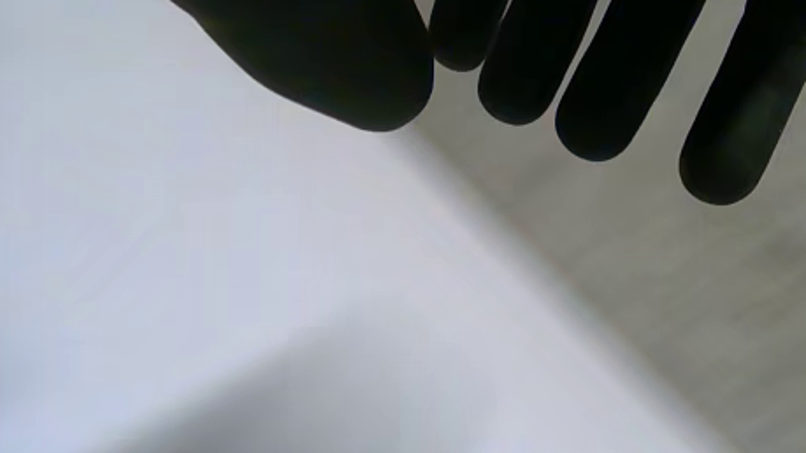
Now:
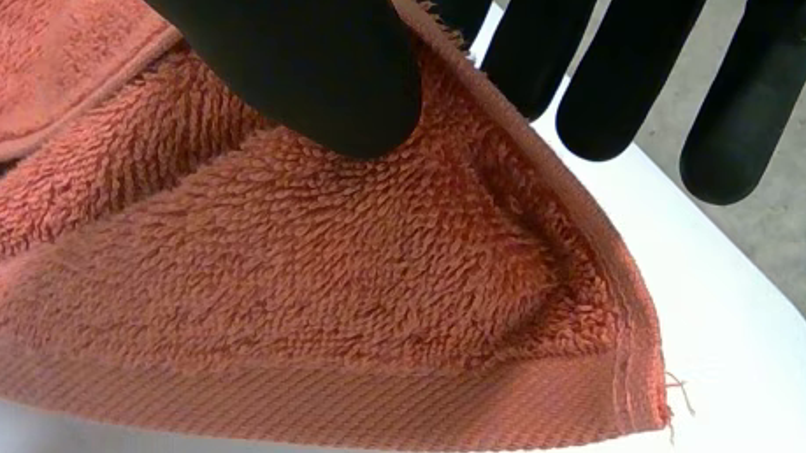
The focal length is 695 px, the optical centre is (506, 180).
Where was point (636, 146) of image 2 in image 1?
[634, 385]
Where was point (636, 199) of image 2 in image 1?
out of view
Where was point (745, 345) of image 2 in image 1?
out of view
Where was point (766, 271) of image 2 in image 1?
out of view
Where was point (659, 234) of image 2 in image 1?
out of view
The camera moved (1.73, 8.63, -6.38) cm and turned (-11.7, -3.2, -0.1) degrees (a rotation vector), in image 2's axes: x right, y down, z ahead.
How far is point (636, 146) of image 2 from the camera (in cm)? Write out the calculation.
Same point in image 1: (634, 385)
Lens distortion: small
Corrected for the turn = (634, 385) rotated by (11.7, 3.2, 0.1) degrees = (669, 239)
Shift in y = 239 - 146 = 93 px
Pixels from centre = 239 - 180 = 59 px
Depth = (focal length * move down - pixels from centre * move ahead) / shift = (695 * 8.63 - 59 * (-6.38)) / 93 = (5997.85 - (-376.42)) / 93 = 6374.27 / 93 = 68.5 cm
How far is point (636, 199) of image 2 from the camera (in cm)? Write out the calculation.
Same point in image 1: out of view, so can't triangulate
Depth by eye ≈ 59.1 cm
